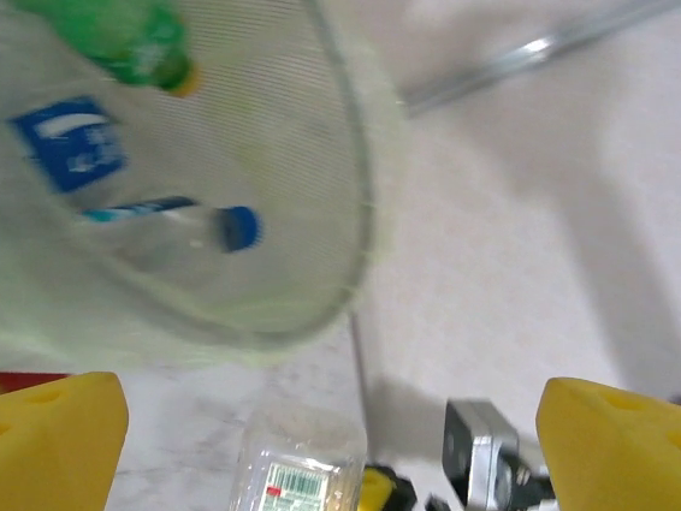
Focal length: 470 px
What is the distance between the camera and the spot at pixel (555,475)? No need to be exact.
90 mm
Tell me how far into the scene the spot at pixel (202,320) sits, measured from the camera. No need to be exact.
156 mm
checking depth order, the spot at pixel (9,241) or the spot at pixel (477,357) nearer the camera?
the spot at pixel (9,241)
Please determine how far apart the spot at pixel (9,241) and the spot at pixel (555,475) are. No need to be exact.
138 mm
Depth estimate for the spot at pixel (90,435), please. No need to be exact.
82 mm
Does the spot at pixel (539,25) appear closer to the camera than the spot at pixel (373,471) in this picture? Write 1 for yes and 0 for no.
0
